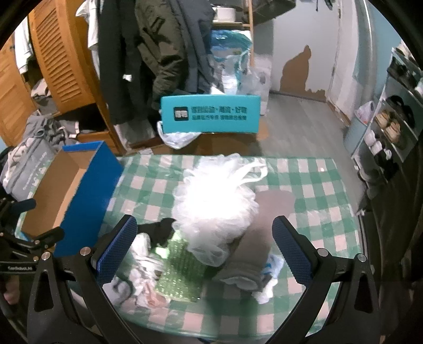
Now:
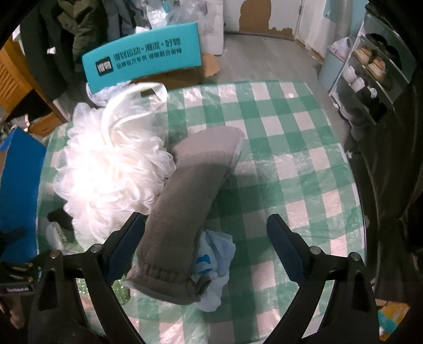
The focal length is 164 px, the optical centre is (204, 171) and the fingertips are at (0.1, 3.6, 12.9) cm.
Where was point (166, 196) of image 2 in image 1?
[257, 226]
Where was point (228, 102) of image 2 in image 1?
[282, 171]
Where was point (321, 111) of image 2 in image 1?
[340, 181]
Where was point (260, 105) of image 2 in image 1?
[302, 176]
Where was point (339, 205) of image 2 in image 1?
[345, 244]
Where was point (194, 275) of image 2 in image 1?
[261, 275]
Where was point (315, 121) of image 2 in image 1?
[335, 188]
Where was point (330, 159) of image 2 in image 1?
[342, 214]
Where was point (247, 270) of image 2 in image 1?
[285, 280]
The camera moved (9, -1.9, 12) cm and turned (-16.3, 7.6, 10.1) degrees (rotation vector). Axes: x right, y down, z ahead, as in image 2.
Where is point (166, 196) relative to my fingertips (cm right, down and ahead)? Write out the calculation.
Same point in image 1: (257, 226)
Lens distortion: too large to triangulate
Depth by eye ≈ 13.4 cm
Right of the camera = (x - centre x) · depth / focal length = (166 - 204) · 13.4 / 164 = -3.1 cm
Down from the camera = (y - centre y) · depth / focal length = (196 - 171) · 13.4 / 164 = 2.0 cm
Offset = (right, down, depth) - fingertips = (-3.1, 2.0, 13.4) - (0.1, 3.6, 12.9) = (-3.2, -1.6, 0.5) cm
Between the fingers? maybe
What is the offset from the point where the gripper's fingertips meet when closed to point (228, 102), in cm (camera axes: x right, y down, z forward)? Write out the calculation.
Same point in image 1: (282, 171)
Lens distortion: too large to triangulate
Depth by eye ≈ 25.2 cm
Right of the camera ≈ 3.9 cm
Down from the camera ≈ -11.5 cm
Offset = (right, down, depth) - fingertips = (3.9, -11.5, 25.2) - (0.1, 3.6, 12.9) = (3.8, -15.1, 12.3) cm
Between the fingers? no
